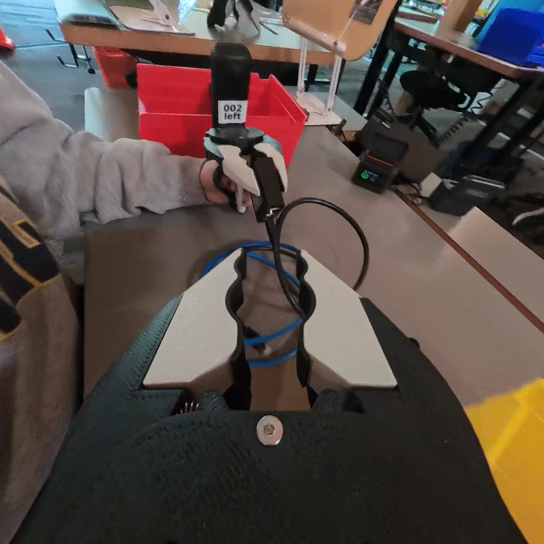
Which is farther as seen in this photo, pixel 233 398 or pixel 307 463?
pixel 233 398

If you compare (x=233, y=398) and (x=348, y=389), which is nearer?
(x=348, y=389)

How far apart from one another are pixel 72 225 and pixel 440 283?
555 millimetres

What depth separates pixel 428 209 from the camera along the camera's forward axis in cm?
48.8

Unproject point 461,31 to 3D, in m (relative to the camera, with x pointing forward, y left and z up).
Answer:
(1.984, -1.651, 2.092)

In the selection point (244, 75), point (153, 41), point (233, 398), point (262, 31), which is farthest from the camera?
point (262, 31)

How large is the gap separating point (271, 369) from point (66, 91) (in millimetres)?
2903

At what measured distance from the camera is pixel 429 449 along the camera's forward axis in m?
0.050

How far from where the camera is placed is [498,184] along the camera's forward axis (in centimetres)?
40.8

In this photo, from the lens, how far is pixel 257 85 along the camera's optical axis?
52.4 centimetres

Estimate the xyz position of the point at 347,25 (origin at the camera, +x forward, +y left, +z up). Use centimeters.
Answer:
(50.7, -16.8, 54.7)

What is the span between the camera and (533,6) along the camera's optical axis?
1.260 m

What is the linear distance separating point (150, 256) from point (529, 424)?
437 millimetres

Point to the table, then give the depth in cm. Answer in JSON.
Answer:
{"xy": [412, 279], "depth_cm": 36.5}

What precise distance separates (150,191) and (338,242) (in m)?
0.302

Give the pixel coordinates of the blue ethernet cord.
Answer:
(265, 338)

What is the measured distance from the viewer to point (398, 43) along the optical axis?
64.13 inches

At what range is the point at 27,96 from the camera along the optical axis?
0.836 ft

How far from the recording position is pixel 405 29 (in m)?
1.512
